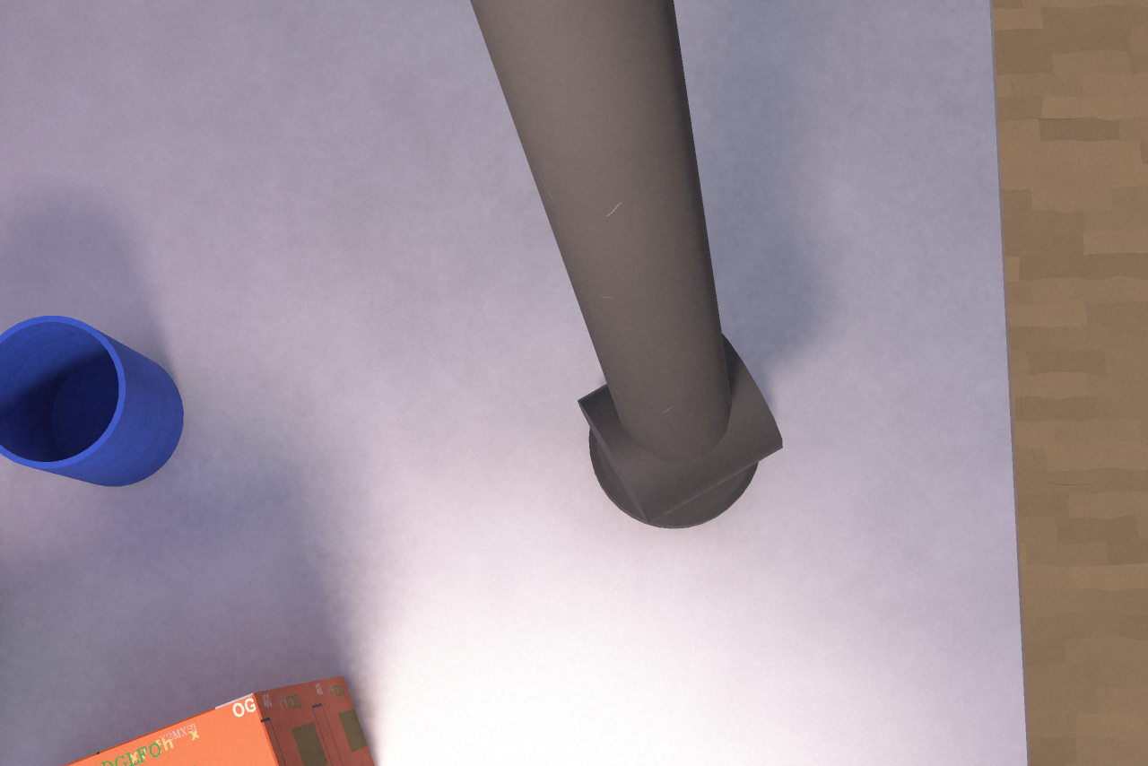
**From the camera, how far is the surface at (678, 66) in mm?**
457 millimetres.

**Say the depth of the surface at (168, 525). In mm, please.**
874 millimetres.

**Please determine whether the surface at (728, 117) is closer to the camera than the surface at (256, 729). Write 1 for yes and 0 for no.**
0

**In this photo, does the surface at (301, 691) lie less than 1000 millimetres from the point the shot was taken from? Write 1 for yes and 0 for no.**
1

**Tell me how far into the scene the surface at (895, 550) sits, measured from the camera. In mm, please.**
862 millimetres.

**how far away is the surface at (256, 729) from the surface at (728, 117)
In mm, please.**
417 millimetres.

